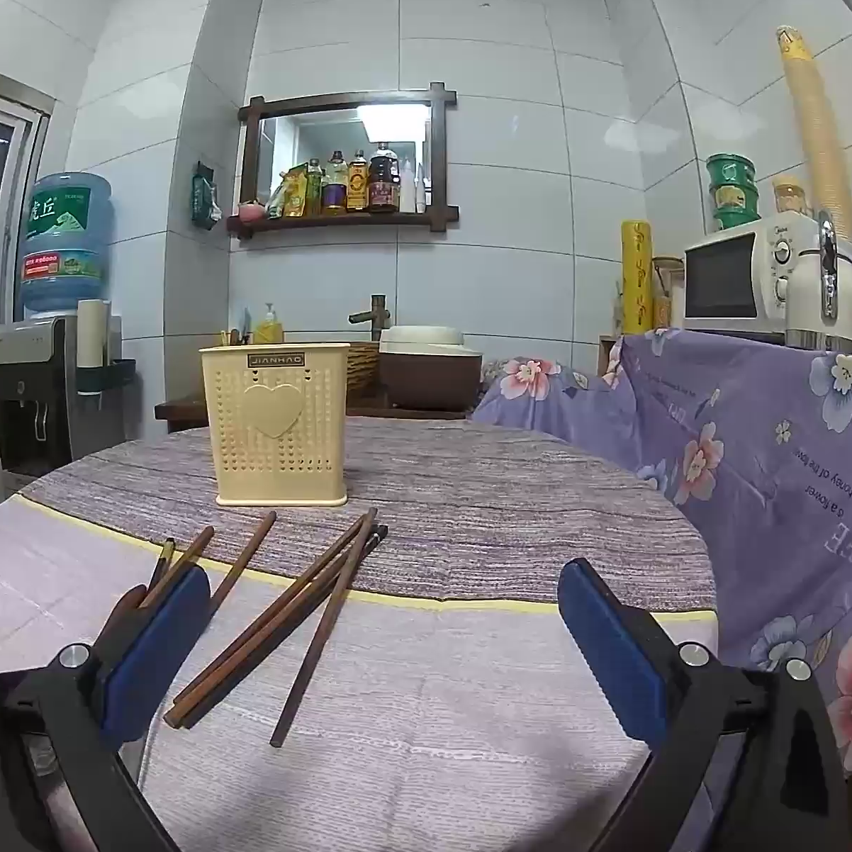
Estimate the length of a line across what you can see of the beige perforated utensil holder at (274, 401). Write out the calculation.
True size ≈ 13.0 cm
Edges: (209, 424), (344, 424)
Apparent size = 344 - 209 = 135 px
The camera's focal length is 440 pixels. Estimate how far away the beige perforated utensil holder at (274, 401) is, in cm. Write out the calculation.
Depth = focal length * true size / apparent size = 440 * 13.0 / 135 = 42.4 cm
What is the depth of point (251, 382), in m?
0.385
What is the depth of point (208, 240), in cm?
121.9
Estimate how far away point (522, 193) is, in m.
1.233
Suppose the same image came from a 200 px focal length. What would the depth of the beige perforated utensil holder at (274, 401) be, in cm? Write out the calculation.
Depth = focal length * true size / apparent size = 200 * 13.0 / 135 = 19.3 cm
